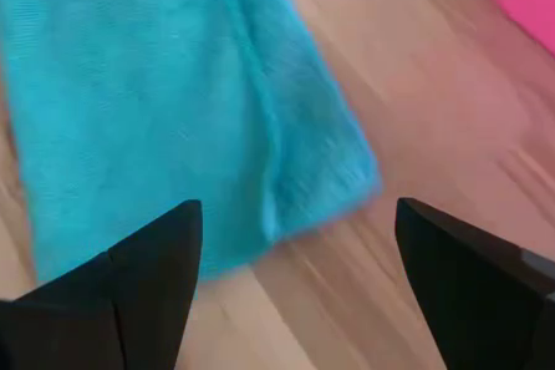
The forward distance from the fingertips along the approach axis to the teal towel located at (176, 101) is 91 mm.
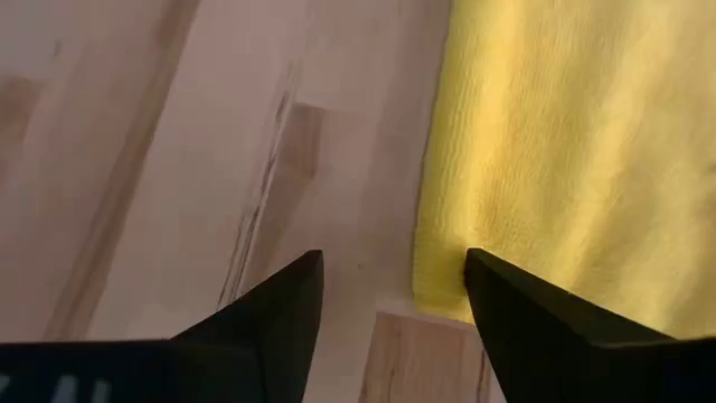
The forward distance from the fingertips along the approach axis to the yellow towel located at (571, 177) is 18 mm.
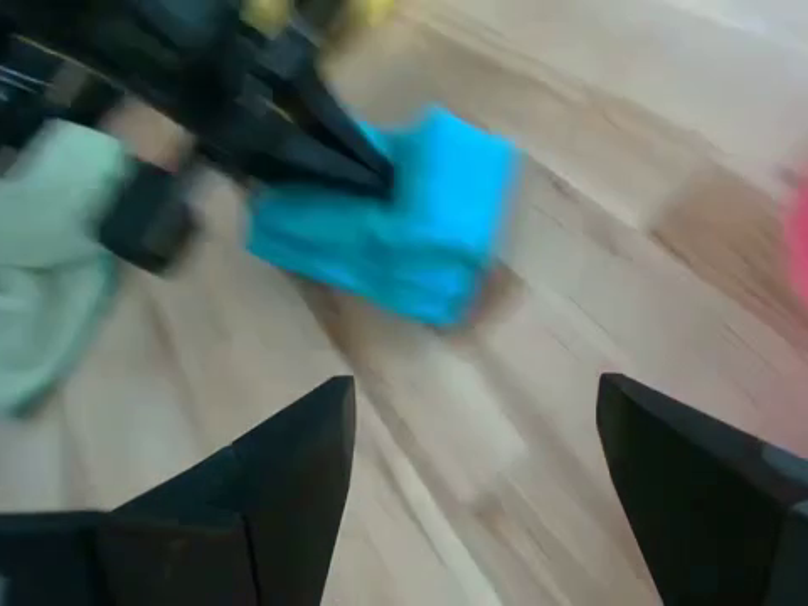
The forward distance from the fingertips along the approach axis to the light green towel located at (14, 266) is 290 mm.
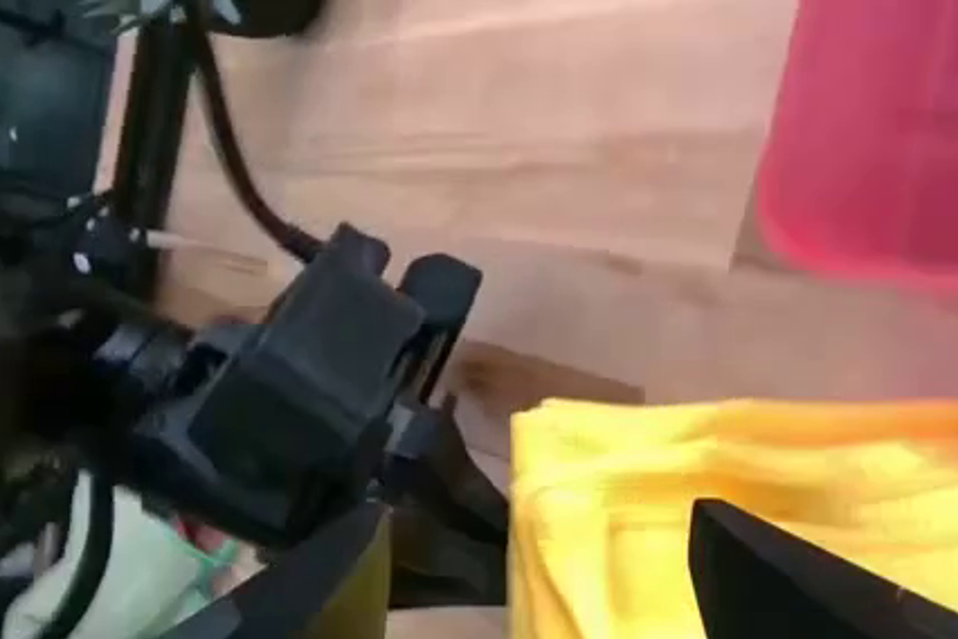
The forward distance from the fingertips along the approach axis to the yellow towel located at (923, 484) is 66 mm.
